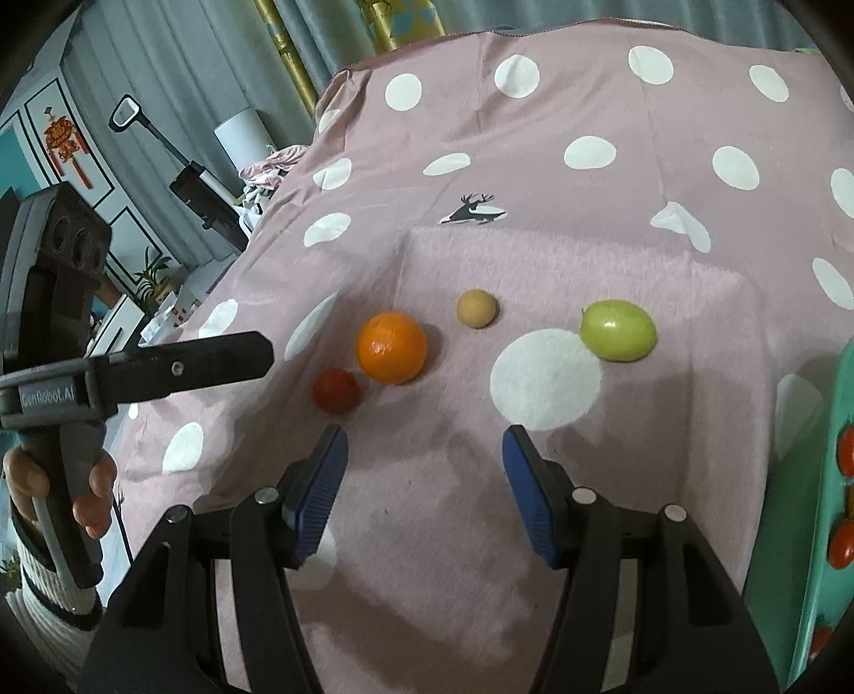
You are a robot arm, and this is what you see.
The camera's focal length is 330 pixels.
Q: If pixel rows were numbered from the bottom of the photo upward, which of the white cylinder at (244,138) or the small yellow fruit at (475,307) would sit on a lower-numbered row?
[1] the white cylinder [2] the small yellow fruit
A: 2
Q: If the items were listed from top to bottom as they appear in the image, would the orange at (393,343) come before the white cylinder at (244,138)?
[1] no [2] yes
A: 1
Q: A bar sliding in from the left side of the image would reach which one last, the small yellow fruit at (475,307) or the white cylinder at (244,138)?
[1] the white cylinder [2] the small yellow fruit
A: 2
Q: Which wording, farther from or closer to, turns 'the small yellow fruit at (475,307) is ___ the lens than the white cylinder at (244,138)' into an incorrect statement?
[1] farther from [2] closer to
A: 1
Q: After mirroring the image left-to-right, is the white cylinder at (244,138) on the right or left side?
[1] right [2] left
A: 1
